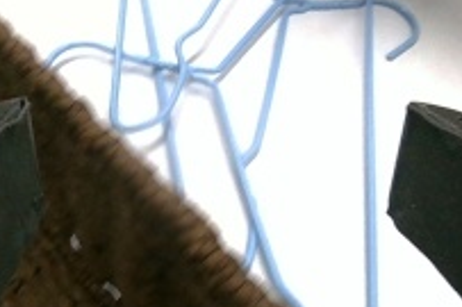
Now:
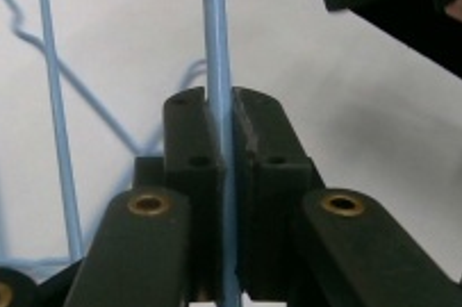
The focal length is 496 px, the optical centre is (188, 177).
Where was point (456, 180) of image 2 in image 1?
out of view
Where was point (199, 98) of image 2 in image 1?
moved
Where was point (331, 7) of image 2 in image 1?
out of view
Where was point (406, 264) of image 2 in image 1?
on the gripper
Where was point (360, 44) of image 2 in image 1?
out of view
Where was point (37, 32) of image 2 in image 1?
out of view
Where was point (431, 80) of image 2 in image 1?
out of view
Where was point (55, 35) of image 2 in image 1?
out of view
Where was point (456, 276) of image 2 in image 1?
out of view
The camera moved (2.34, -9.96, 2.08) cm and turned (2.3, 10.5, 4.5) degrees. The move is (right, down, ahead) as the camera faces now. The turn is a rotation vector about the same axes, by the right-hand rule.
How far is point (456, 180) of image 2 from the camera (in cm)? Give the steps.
Same point in image 1: out of view, so can't triangulate
Estimated depth ≈ 41.1 cm
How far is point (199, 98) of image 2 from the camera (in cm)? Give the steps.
Same point in image 1: it moved, so can't triangulate
Estimated depth ≈ 11.8 cm
